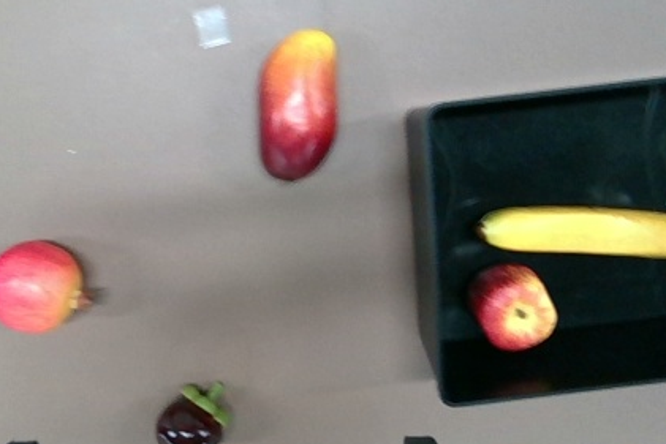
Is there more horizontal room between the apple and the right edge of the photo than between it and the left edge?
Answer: no
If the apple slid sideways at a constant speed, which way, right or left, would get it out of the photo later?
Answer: left
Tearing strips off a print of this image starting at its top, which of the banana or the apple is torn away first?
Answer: the banana
